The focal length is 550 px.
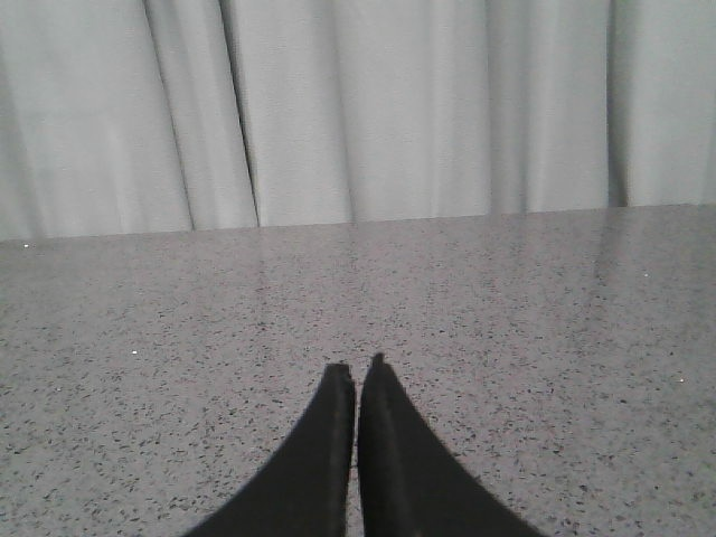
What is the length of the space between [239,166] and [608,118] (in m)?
0.407

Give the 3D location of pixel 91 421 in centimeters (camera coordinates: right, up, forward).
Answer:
(-14.0, -9.1, 29.1)

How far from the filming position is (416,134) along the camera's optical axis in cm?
60.1

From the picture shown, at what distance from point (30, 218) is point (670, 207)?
2.304 ft

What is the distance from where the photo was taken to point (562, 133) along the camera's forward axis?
58.7 centimetres

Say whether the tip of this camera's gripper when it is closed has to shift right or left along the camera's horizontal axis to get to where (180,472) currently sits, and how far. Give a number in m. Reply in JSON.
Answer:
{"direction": "left", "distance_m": 0.080}

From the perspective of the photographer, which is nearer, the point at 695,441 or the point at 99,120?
the point at 695,441

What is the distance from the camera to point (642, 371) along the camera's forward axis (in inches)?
12.23

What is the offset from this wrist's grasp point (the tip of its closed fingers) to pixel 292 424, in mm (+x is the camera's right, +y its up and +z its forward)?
(-33, -57, 163)

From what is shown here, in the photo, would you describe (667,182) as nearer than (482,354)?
No

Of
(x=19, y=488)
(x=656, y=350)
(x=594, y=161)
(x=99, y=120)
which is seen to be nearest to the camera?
(x=19, y=488)

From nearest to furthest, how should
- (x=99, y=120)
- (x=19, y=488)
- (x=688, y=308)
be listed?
(x=19, y=488)
(x=688, y=308)
(x=99, y=120)

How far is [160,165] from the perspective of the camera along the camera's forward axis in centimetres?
58.5

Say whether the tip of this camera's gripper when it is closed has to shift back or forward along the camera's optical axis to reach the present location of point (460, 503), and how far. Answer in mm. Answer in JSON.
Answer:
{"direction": "back", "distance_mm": 48}

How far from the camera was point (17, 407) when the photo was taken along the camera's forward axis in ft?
1.001

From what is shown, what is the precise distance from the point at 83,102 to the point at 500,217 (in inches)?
17.82

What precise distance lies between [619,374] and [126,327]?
320mm

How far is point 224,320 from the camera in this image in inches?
15.58

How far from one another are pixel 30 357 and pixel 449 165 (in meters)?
0.416

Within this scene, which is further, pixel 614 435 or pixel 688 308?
pixel 688 308

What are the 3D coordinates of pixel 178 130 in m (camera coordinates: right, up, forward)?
(-0.192, 0.123, 0.589)

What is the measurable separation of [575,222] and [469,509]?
560mm

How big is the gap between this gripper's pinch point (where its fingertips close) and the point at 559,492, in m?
0.156

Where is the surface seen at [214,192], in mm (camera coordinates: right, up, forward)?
(-159, 58, 605)

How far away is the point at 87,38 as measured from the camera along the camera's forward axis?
1.793ft

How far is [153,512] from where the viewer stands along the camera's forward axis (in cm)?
22.9

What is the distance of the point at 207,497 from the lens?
0.235 metres
